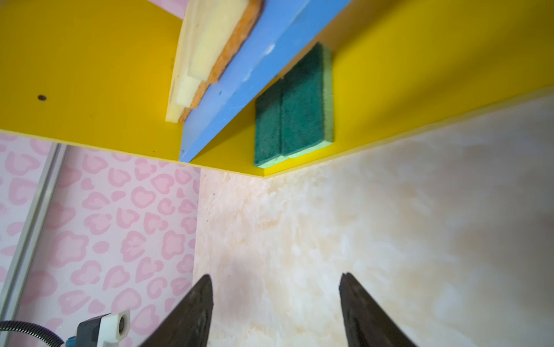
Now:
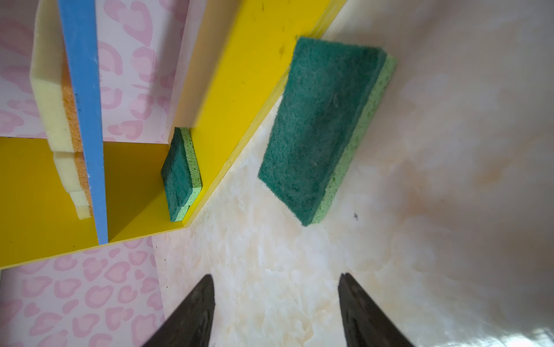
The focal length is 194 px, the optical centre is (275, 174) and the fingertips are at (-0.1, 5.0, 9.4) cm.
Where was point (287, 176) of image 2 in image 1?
out of view
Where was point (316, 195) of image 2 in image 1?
out of view
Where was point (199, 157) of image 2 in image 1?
[336, 99]
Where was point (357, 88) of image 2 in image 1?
out of view
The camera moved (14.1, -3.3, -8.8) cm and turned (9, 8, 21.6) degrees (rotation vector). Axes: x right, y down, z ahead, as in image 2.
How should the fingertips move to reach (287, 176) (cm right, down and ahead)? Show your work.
Same point in image 1: out of view, so can't triangulate
Depth by eye ≈ 16.1 cm
Right of the camera = (x − centre x) × depth ÷ focal length = (287 − 275) × 16.1 ÷ 194 = 1.0 cm
Down from the camera = (y − centre y) × depth ÷ focal length = (176 − 174) × 16.1 ÷ 194 = 0.2 cm
From the fingertips = (right, down, depth) − fingertips = (1.0, 0.2, 16.1) − (-0.1, 5.0, 9.4) = (1.1, -4.8, 6.7) cm
Would closing now pinch that exact spot? no
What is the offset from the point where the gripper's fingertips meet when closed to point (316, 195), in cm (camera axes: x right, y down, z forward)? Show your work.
Same point in image 1: out of view, so can't triangulate
Depth by eye ≈ 13.9 cm
Right of the camera = (x − centre x) × depth ÷ focal length = (316 − 275) × 13.9 ÷ 194 = 2.9 cm
Down from the camera = (y − centre y) × depth ÷ focal length = (195 − 174) × 13.9 ÷ 194 = 1.5 cm
From the fingertips = (right, down, depth) − fingertips = (2.9, 1.5, 13.9) − (-0.1, 5.0, 9.4) = (3.0, -3.5, 4.5) cm
Would closing now pinch that exact spot? no
